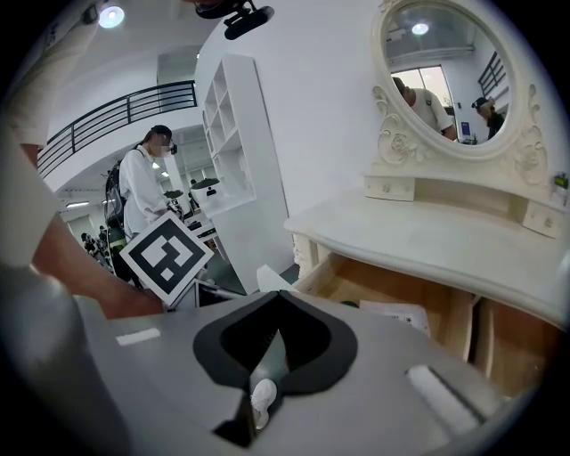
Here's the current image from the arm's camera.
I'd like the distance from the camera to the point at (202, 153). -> The camera is 3.566 meters from the point at (202, 153).
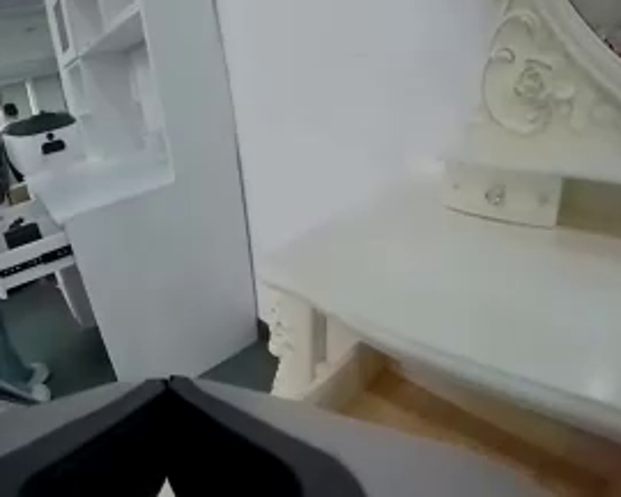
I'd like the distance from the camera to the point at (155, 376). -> The camera is 1.084 meters from the point at (155, 376).
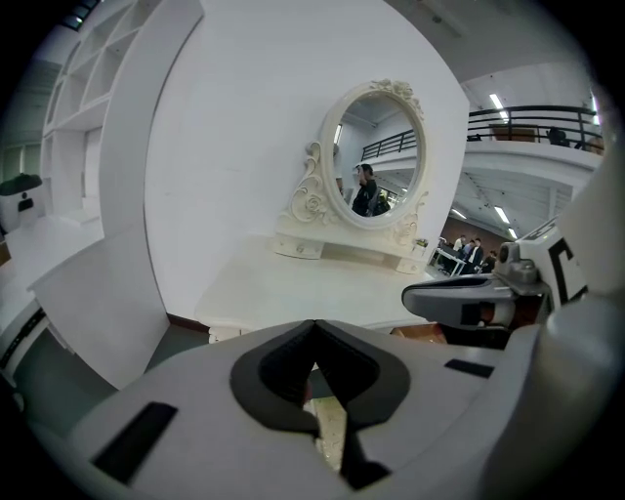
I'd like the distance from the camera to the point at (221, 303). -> The camera is 0.262 meters from the point at (221, 303).
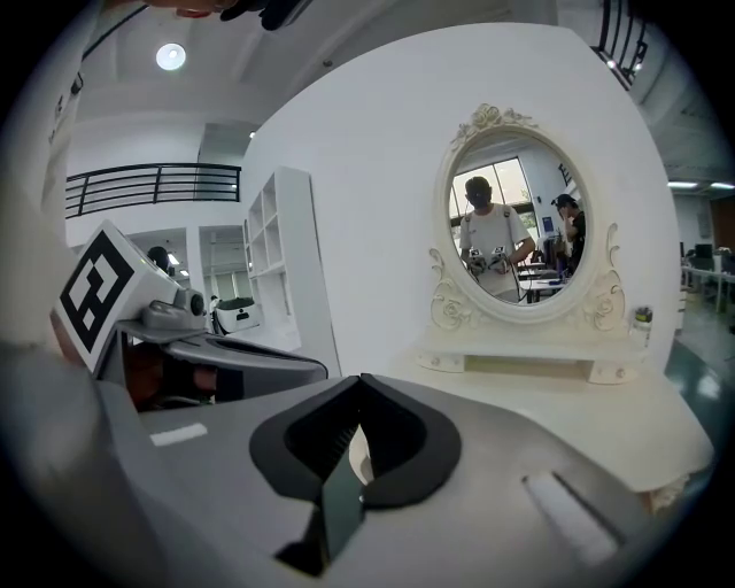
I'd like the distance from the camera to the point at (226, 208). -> The camera is 2.539 meters from the point at (226, 208).
